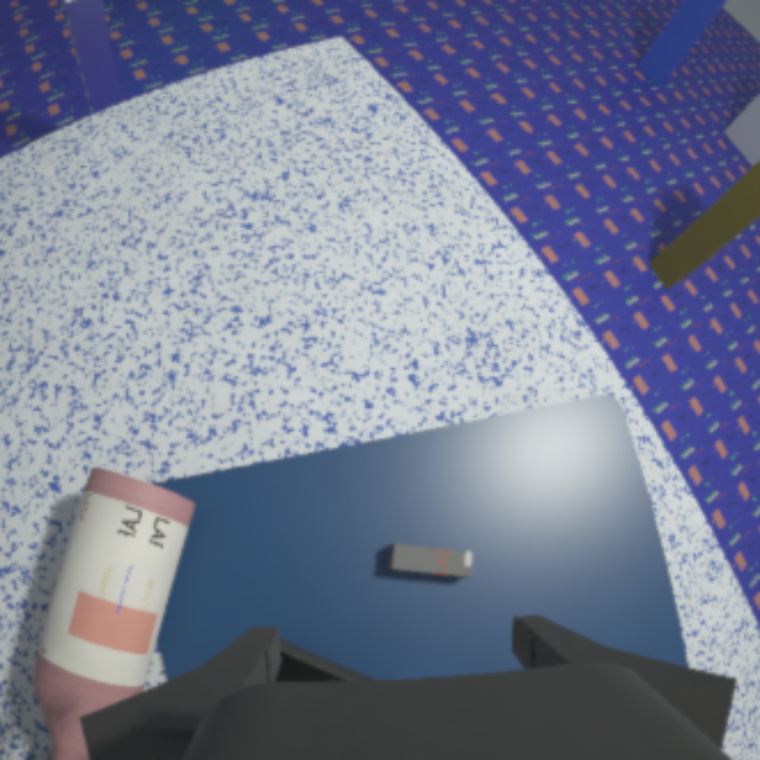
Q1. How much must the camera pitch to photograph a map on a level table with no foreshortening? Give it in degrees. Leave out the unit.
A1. 24

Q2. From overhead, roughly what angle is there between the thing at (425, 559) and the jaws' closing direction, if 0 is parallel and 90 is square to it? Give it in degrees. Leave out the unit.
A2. 8

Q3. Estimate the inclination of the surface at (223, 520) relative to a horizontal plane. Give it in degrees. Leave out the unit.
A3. 0

